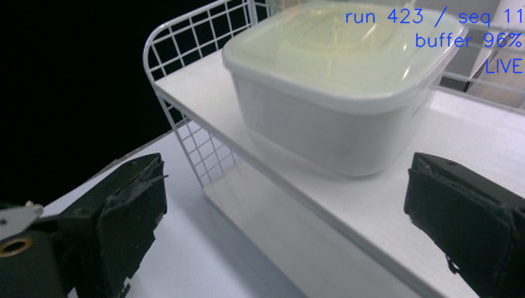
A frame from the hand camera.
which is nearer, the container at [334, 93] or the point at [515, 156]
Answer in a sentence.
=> From the camera's viewpoint, the closer of the container at [334, 93] and the point at [515, 156] is the container at [334, 93].
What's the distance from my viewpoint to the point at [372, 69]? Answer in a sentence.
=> The estimated depth of the point at [372, 69] from the camera is 0.136 m.
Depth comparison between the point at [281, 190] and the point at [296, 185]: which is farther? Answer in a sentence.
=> Comparing the point at [296, 185] and the point at [281, 190], the more distant object is the point at [281, 190].
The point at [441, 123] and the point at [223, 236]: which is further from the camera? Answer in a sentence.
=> Comparing the point at [223, 236] and the point at [441, 123], the more distant object is the point at [223, 236].
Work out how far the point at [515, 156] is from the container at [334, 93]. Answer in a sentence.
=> The point at [515, 156] and the container at [334, 93] sit about 0.128 m from each other.
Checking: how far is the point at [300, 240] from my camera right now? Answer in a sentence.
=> In camera coordinates, the point at [300, 240] has a depth of 0.338 m.
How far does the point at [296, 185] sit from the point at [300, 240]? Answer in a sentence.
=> The vector from the point at [300, 240] to the point at [296, 185] has a length of 0.197 m.
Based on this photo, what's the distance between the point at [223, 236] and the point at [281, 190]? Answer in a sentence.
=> The estimated distance from the point at [281, 190] to the point at [223, 236] is 0.105 m.
